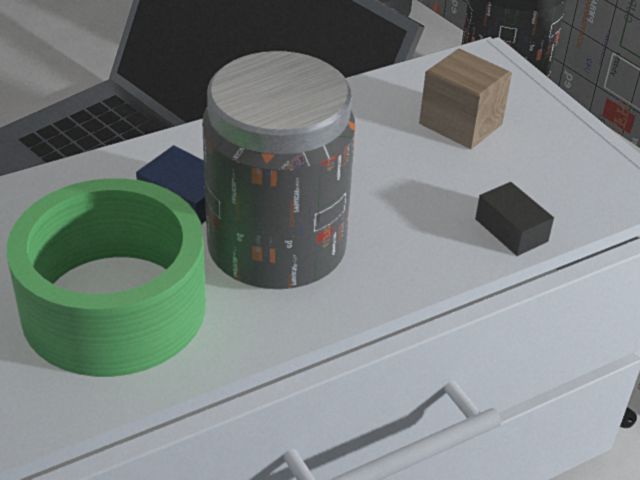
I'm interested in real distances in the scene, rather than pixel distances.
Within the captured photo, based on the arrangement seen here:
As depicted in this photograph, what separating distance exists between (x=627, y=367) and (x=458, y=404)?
0.549 feet

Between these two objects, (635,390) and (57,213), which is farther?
(635,390)

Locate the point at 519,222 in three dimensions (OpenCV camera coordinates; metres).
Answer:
(0.111, -0.010, 0.607)

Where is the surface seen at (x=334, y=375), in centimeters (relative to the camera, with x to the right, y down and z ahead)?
(0.7, 6.9, 55.9)

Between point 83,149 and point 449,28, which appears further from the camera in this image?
point 449,28

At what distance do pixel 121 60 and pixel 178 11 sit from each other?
9.3 cm

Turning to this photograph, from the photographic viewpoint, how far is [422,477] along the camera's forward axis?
672 millimetres

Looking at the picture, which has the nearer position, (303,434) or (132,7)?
(303,434)

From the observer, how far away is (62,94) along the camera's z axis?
1.107m

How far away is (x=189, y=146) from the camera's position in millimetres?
676

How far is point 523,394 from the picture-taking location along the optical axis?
2.202 ft

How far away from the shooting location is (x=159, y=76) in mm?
1064

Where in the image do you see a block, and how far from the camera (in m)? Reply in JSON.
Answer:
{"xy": [464, 98], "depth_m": 0.665}

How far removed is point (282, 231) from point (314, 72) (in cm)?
8.2

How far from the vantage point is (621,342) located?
694mm

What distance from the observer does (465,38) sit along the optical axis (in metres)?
1.021

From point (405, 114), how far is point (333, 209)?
17.2 centimetres

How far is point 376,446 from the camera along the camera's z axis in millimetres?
621
